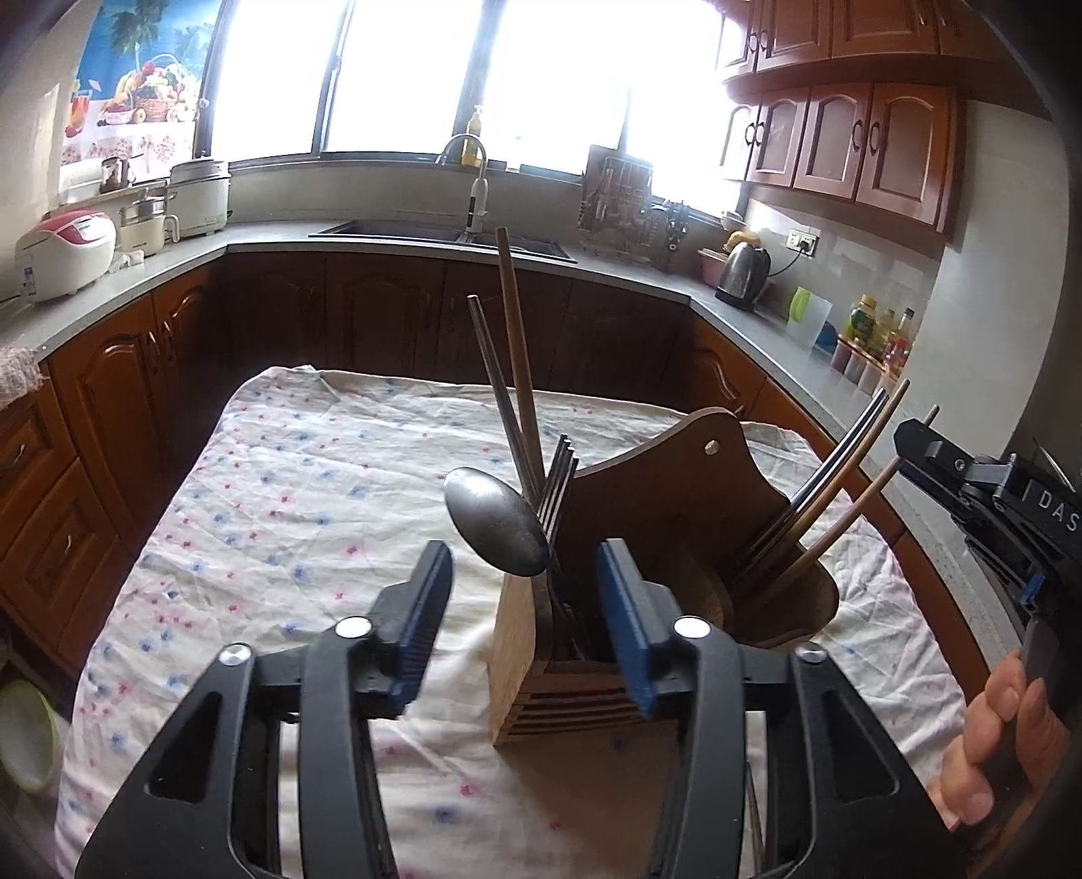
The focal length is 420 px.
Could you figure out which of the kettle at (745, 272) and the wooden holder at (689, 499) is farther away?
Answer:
The kettle
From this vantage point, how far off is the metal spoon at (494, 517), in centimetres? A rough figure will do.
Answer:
About 10 centimetres
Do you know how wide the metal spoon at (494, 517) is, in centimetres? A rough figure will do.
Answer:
About 2 centimetres
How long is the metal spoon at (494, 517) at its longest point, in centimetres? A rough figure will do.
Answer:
About 3 centimetres
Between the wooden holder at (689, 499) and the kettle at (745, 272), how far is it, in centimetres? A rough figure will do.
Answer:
About 130 centimetres
